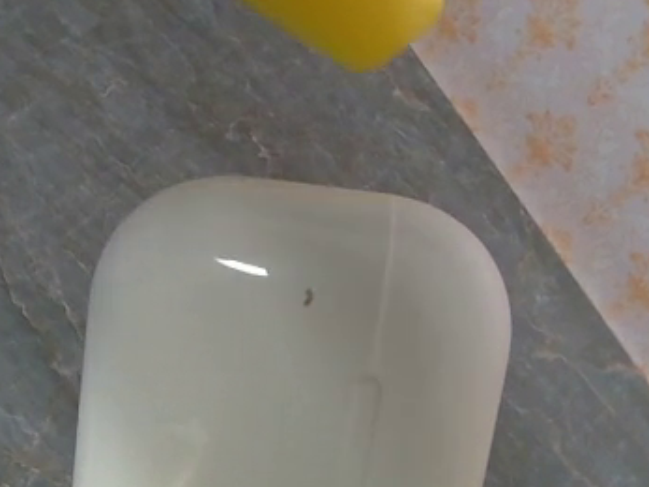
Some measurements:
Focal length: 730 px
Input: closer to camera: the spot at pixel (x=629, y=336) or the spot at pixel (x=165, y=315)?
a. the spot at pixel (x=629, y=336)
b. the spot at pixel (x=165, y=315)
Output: b
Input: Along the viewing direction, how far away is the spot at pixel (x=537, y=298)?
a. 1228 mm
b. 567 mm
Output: b
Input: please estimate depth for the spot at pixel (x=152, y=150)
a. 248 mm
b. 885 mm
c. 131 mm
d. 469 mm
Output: d
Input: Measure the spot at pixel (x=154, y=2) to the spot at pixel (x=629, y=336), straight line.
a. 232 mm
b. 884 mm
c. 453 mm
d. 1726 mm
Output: c
